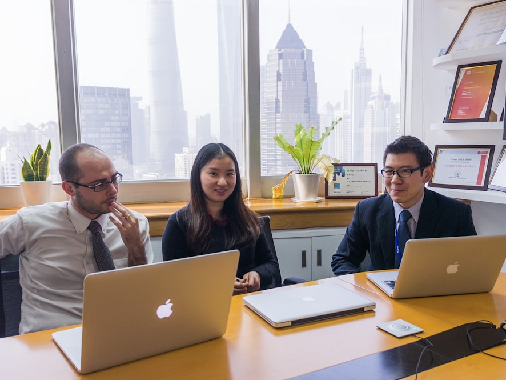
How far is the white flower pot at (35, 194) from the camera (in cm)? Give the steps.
Edges: (20, 189), (51, 189)
Real span ≈ 16.2 cm
Span in pixels = 51 - 20 = 31 px
Focal length ≈ 450 px
Distance = focal length · real span / span in pixels = 450 · 16.2 / 31 = 235.2 cm
